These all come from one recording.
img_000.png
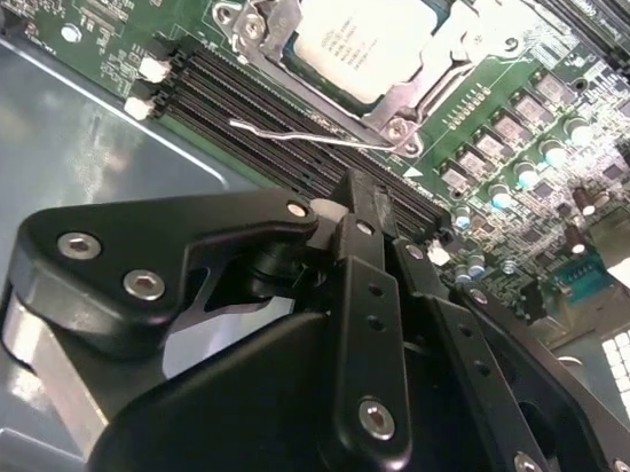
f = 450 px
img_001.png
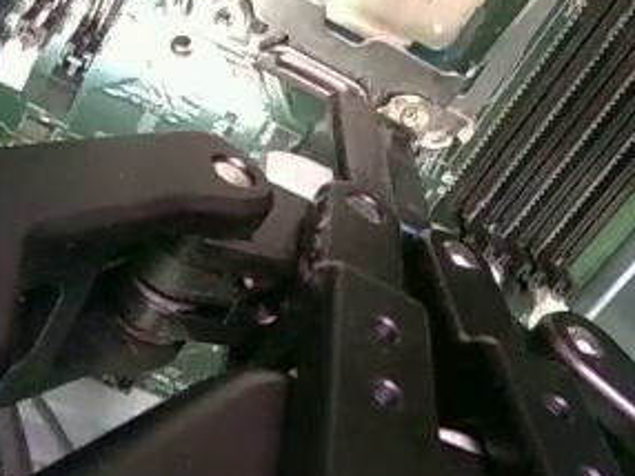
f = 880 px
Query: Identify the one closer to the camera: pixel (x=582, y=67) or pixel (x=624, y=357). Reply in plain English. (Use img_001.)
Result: Pixel (x=624, y=357) is closest.
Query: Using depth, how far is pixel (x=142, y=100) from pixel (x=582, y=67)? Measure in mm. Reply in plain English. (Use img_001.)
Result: It comes to 101 mm.
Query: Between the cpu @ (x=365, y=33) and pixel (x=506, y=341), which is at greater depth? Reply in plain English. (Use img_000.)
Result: The more distant is the cpu @ (x=365, y=33).
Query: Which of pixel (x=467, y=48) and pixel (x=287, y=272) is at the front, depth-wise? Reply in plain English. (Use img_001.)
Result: That's pixel (x=287, y=272).
